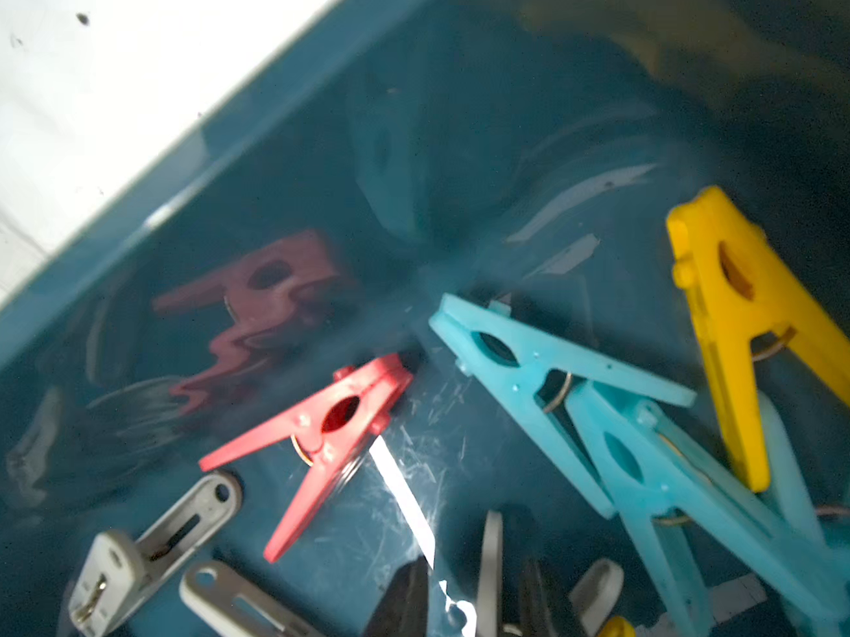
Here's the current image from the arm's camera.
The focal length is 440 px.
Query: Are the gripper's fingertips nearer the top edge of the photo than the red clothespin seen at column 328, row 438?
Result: No.
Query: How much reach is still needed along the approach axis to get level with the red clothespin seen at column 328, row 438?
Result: 0.016 metres more.
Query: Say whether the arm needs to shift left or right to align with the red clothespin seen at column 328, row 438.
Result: Hmm, left.
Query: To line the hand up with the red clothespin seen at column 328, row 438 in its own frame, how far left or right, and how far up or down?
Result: Move 0.035 metres left and 0.025 metres up.
